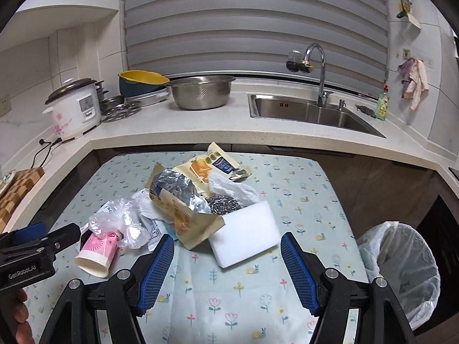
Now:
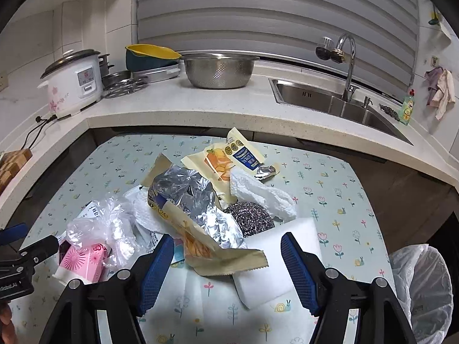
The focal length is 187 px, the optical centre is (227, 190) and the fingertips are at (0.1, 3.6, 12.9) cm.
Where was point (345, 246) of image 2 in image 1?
[306, 225]
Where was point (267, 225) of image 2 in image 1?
[236, 210]
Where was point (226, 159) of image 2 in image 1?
[206, 167]
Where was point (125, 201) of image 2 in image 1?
[132, 199]
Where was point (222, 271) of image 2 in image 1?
[201, 238]
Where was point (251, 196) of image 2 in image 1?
[223, 190]
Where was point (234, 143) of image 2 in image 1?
[213, 154]
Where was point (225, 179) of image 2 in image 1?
[206, 181]
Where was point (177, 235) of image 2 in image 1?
[171, 220]
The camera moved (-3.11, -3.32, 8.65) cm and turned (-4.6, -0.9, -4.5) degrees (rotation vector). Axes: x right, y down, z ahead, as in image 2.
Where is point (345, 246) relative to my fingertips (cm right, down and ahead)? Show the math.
Match in image 1: (306, 225)
Lens distortion: too large to triangulate
Estimated depth ≈ 22.8 cm
Right of the camera ≈ 17.5 cm
Down from the camera ≈ 8.4 cm
Offset = (right, down, depth) − fingertips = (17.5, 8.4, 22.8) − (0.1, 3.6, 12.9) = (17.4, 4.8, 9.9) cm
Between the fingers? no
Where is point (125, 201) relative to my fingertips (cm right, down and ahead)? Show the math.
Match in image 1: (132, 199)
Lens distortion: significant, but it mostly cancels in the depth
Corrected for the turn = (132, 199) rotated by (4.6, 0.9, 4.5) degrees = (136, 177)
Shift in y = 177 − 201 = -24 px
Pixels from centre = 177 − 190 = -13 px
Depth = (focal length × move down − pixels from centre × move ahead) / shift = (187 × (-3.32) − (-13) × 8.65) / (-24) = (-620.84 − (-112.45)) / (-24) = -508.39 / (-24) = 21.2 cm
Right of the camera ≈ -13.1 cm
Down from the camera ≈ 1.4 cm
Offset = (right, down, depth) − fingertips = (-13.1, 1.4, 21.2) − (0.1, 3.6, 12.9) = (-13.2, -2.2, 8.3) cm
Between the fingers? no
